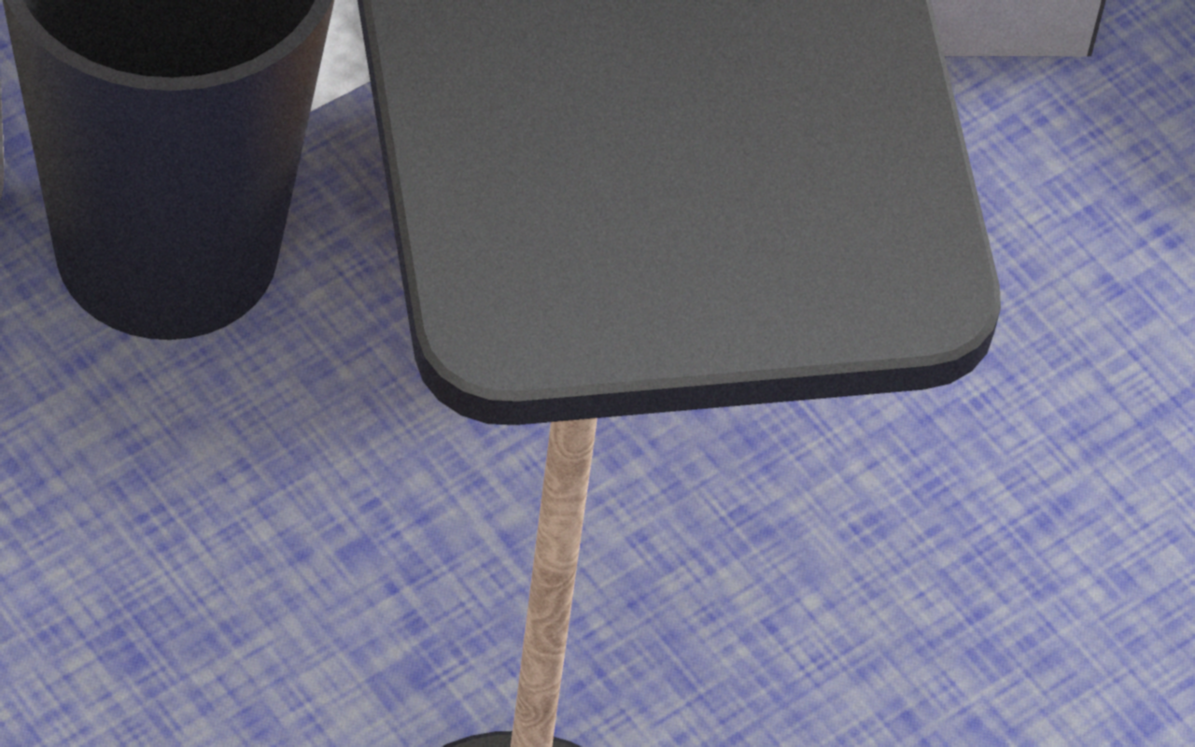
From the viewpoint of this photo, point [287, 536] is 0.98 m away.
The range from the camera to point [254, 375] is 1.00 m.
Measured from the camera, the farther of point [39, 159] and point [503, 21] is point [39, 159].
